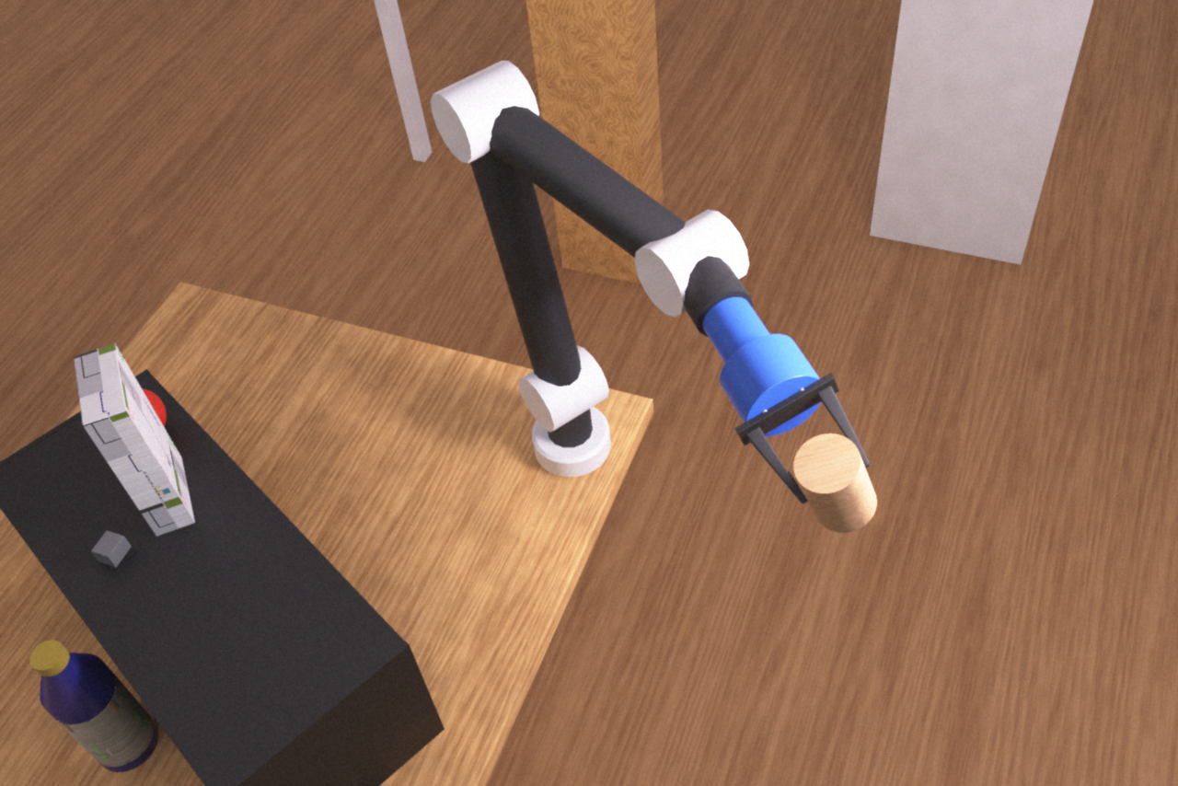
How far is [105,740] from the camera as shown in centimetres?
113.7

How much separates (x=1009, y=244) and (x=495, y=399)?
4.752 feet

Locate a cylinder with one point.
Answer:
[835, 482]

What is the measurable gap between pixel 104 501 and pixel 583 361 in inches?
20.43

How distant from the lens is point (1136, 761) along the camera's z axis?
1.804 meters

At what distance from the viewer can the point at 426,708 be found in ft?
3.741

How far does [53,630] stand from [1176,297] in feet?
7.077

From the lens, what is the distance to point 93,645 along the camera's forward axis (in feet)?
4.225

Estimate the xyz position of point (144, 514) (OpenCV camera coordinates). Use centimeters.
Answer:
(-42.7, 11.7, 112.5)

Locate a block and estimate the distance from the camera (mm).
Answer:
(110, 549), 1125 mm

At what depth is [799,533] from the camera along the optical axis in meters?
2.116

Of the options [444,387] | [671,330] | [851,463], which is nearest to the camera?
[851,463]

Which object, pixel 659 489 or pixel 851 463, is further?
pixel 659 489

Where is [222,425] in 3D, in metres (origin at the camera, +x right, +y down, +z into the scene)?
(-0.462, 0.041, 1.477)

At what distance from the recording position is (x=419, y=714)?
3.730 feet

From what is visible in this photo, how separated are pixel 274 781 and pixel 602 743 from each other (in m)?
0.950

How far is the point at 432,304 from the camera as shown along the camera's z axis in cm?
256.8

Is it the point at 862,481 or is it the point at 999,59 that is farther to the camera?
the point at 999,59

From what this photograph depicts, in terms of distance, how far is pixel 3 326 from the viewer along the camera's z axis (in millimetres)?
2636
